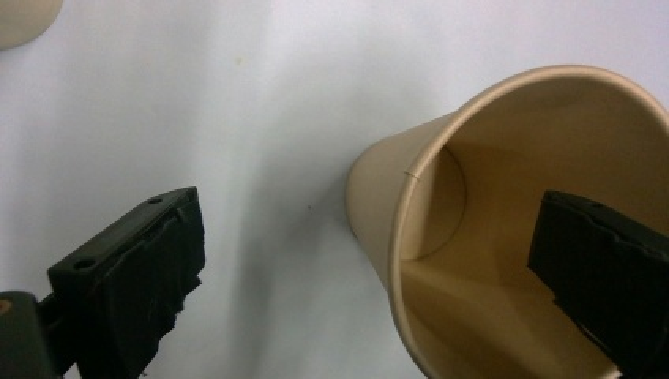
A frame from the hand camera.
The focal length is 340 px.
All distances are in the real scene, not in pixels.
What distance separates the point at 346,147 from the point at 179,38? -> I'd say 75 mm.
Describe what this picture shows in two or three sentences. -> A tan paper cup lies on a plain whitish surface, with its open end facing the camera. Two black gripper fingers reach in from the lower left and the right, and the right one is in front of the cup's opening. Part of another tan object shows in the top left corner.
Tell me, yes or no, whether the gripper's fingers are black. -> Yes, they are black.
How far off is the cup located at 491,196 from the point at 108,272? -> roughly 128 mm
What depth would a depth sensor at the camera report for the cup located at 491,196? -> It's roughly 135 mm from the lens.
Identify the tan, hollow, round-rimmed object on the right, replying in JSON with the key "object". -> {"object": "paper cup"}
